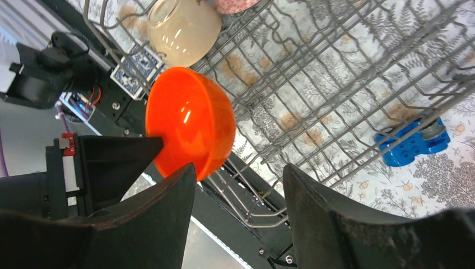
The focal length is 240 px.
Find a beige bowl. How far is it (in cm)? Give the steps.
Pixel: (184, 19)
Edge pixels: (148, 33), (218, 33)
Apparent size = 218 - 148 = 70 px
Real size ~ 9.9 cm
Distance from the camera = focal length * real size / apparent size = 240 * 9.9 / 70 = 33.9 cm
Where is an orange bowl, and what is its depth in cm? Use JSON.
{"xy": [189, 111], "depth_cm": 26.6}
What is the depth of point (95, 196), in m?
0.20
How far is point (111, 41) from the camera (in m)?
0.42
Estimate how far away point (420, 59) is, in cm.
36.7
